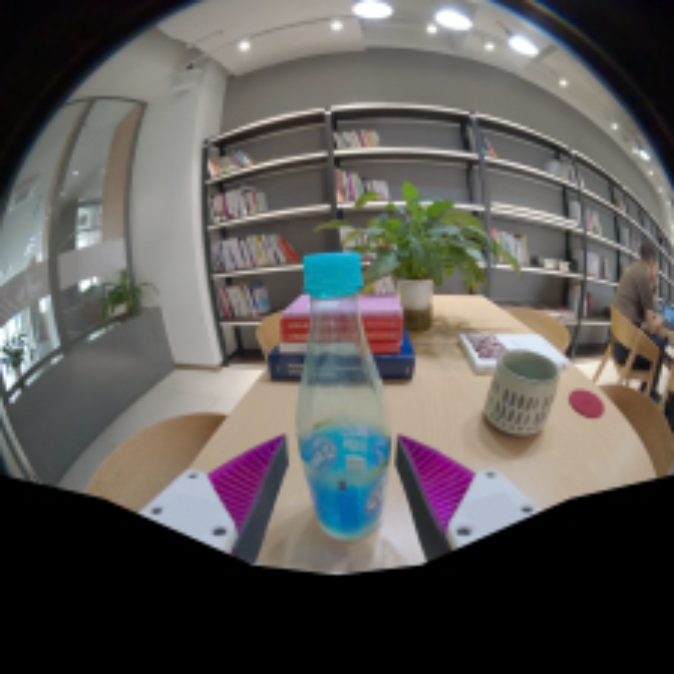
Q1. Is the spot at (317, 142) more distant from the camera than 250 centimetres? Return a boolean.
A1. False

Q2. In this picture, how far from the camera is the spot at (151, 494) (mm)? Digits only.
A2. 278

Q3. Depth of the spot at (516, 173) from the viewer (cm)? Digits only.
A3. 142.9

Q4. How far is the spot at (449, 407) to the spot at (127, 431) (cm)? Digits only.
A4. 197.4

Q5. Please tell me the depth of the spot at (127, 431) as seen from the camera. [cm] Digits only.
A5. 128.9

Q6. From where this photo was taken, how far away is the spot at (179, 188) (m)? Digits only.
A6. 1.598

